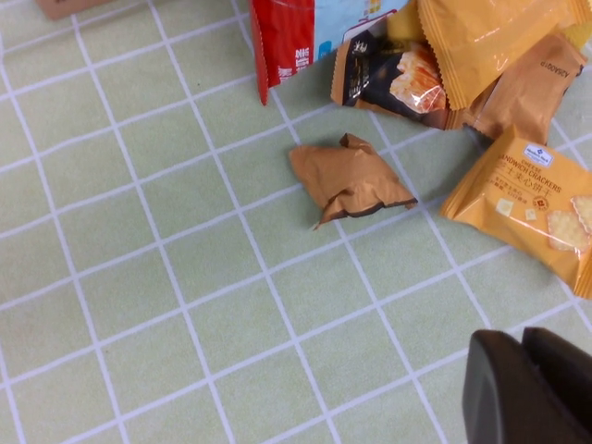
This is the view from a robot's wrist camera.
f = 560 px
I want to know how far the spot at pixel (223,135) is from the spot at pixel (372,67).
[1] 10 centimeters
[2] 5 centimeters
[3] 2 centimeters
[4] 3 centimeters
[1] 10 centimeters
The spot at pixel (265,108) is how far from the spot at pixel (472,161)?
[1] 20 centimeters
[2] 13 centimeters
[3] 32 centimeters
[2] 13 centimeters
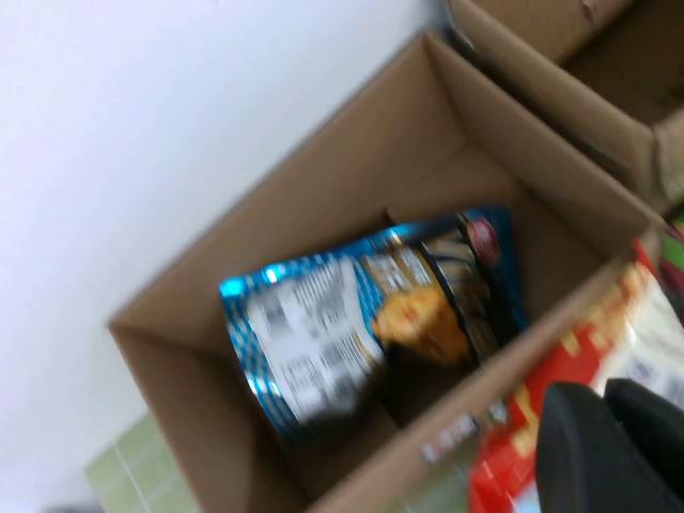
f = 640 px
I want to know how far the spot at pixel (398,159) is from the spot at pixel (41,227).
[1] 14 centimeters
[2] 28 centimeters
[2] 28 centimeters
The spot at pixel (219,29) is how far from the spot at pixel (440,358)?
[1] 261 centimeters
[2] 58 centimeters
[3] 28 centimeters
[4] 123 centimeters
[3] 28 centimeters
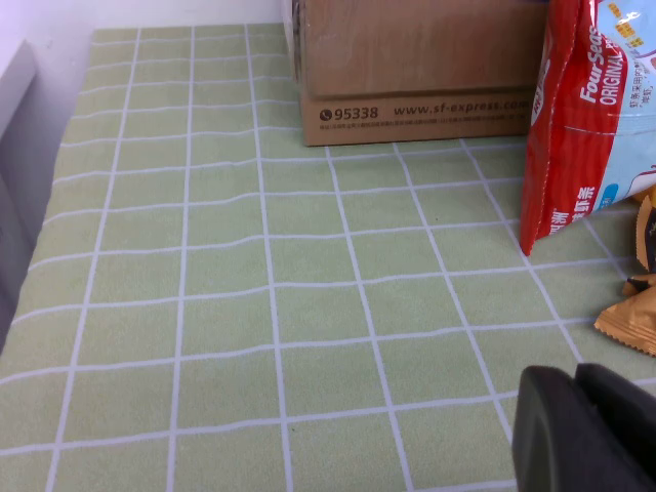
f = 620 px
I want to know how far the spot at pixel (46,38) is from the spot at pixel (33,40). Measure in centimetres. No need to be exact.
1 centimeter
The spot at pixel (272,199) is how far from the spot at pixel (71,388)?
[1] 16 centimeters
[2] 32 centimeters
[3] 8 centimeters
[1] 16 centimeters
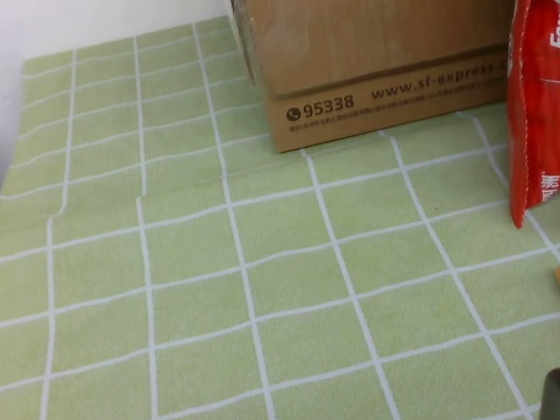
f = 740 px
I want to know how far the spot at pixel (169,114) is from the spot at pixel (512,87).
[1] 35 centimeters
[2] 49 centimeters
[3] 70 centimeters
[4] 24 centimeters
[4] 24 centimeters
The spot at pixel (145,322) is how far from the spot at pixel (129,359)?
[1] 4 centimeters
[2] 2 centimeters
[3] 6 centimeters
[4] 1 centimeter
[2] 2 centimeters
